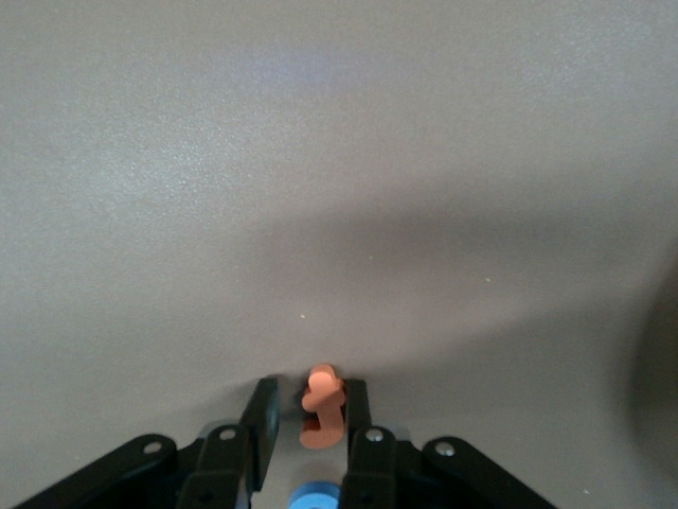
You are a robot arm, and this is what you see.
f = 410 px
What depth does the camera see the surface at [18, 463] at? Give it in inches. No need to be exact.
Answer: approx. 7 inches
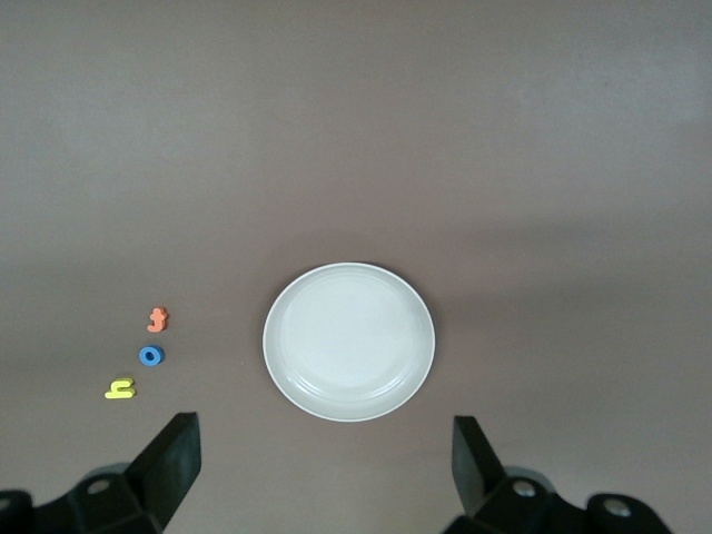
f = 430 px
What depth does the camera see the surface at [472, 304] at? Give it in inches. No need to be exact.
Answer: approx. 20 inches
